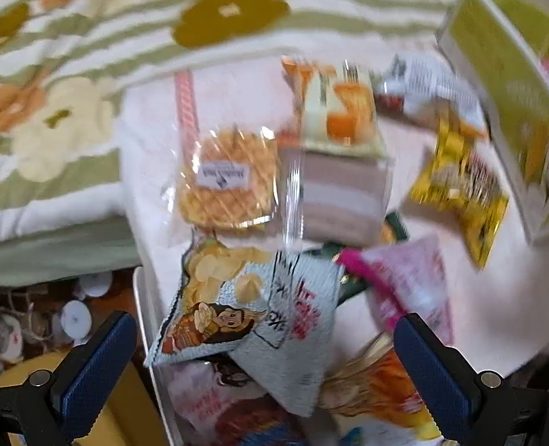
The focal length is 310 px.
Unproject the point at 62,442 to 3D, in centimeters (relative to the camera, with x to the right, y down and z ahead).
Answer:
(-4.5, 4.7, 4.0)

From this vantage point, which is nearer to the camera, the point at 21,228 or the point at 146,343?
the point at 146,343

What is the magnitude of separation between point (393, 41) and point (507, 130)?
419 mm

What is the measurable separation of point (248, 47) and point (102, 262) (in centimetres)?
55.6

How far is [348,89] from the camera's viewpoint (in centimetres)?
24.3

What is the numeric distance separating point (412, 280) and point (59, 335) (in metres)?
1.049

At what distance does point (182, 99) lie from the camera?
0.965 ft

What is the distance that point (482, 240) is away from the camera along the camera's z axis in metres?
0.246

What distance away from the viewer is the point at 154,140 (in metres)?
0.277

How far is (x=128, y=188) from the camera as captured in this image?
0.839 feet

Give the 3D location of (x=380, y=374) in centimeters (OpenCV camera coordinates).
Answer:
(6.6, 9.4, 16.5)

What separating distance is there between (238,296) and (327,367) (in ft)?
0.369

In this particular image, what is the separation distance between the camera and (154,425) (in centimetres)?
64.3

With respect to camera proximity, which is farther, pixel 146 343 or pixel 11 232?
pixel 11 232

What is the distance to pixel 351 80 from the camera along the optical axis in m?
0.249

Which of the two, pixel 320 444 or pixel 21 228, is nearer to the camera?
pixel 320 444

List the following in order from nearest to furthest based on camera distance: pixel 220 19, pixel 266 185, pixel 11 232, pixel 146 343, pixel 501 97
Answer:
pixel 146 343
pixel 266 185
pixel 501 97
pixel 11 232
pixel 220 19

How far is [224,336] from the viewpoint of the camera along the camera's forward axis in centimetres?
16.7

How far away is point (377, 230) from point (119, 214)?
411 mm

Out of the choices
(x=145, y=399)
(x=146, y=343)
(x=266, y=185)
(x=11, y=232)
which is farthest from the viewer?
(x=145, y=399)

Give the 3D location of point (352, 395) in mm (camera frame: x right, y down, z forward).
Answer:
(48, 103, 159)

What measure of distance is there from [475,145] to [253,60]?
275 mm

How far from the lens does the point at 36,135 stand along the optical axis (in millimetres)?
441
